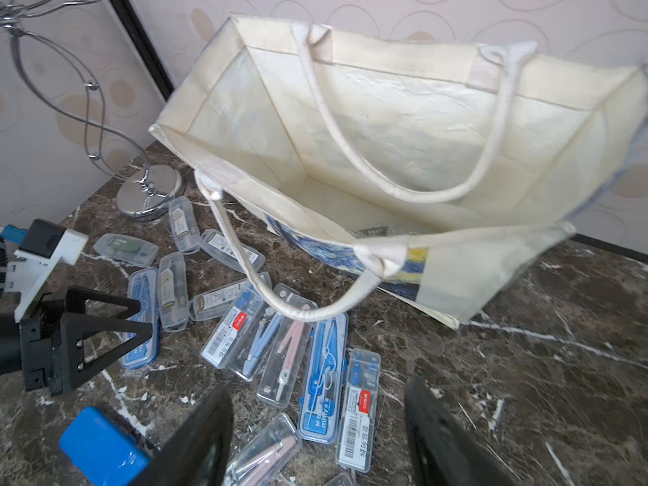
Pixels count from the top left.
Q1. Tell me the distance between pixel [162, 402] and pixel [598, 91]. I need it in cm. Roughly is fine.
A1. 57

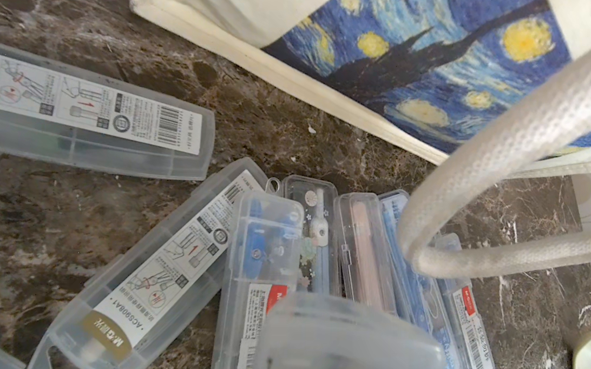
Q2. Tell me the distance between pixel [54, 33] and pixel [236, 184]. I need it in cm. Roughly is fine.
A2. 12

